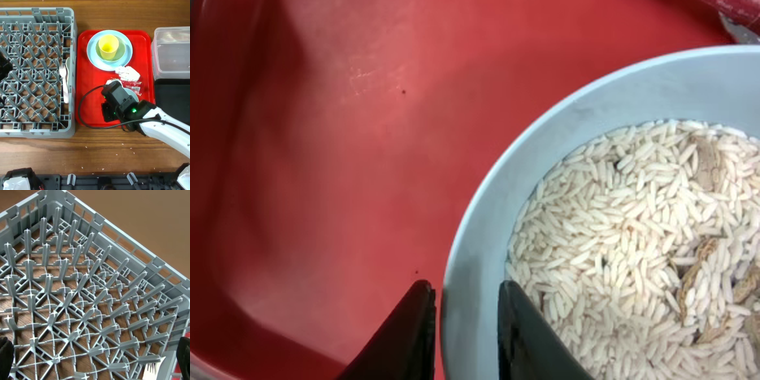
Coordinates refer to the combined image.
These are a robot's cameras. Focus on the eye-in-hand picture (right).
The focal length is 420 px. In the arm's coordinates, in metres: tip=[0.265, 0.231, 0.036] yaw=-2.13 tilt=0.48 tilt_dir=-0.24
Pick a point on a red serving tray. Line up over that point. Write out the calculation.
Red serving tray: at (313, 108)
Going straight down, the gripper lands at: (489, 251)
Offset right in the image ≈ -0.065 m
Offset up in the image ≈ 0.050 m
Image right, in the arm's axes = (cos(yaw), sin(yaw)) = (cos(-2.13), sin(-2.13)) = (-0.531, -0.848)
Image up, in the arm's axes = (-sin(yaw), cos(yaw)) = (0.848, -0.531)
Move = offset right · image right + offset up · image up = -0.065 · (-0.531, -0.848) + 0.050 · (0.848, -0.531) = (0.077, 0.029) m
New position = tip + move = (0.265, 0.231) + (0.077, 0.029) = (0.342, 0.260) m
Length of the move = √(0.077² + 0.029²) = 0.082 m
Lined up before the move (within 0.02 m)? 0.082 ≥ 0.02, so no
